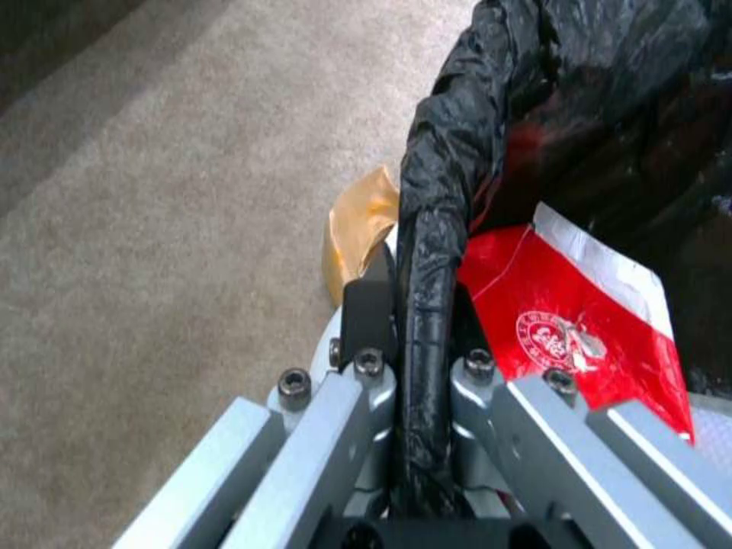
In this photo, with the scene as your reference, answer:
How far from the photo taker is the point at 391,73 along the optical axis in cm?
72.2

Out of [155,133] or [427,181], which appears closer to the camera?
[427,181]

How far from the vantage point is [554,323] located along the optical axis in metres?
0.213

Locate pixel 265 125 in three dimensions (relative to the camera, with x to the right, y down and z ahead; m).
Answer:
(-0.166, -0.184, 0.622)

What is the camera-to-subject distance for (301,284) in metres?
0.512

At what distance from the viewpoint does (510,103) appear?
0.502 feet

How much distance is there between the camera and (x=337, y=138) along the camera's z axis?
634mm

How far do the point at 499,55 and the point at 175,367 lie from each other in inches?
17.05

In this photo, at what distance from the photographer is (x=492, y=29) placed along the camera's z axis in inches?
5.82

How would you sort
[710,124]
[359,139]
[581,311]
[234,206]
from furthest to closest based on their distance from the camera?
[359,139], [234,206], [581,311], [710,124]

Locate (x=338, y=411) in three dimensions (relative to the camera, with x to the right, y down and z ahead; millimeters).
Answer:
(-6, 22, 81)

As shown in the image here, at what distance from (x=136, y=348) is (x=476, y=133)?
45.5 centimetres

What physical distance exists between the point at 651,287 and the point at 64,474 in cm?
51.9

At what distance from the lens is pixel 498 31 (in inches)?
5.82

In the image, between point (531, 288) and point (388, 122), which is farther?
point (388, 122)

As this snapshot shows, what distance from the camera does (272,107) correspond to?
64.1 cm

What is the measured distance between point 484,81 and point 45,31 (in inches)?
31.96

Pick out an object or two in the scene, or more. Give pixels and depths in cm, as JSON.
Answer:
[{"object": "red snack packet", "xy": [579, 336], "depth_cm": 20.8}]
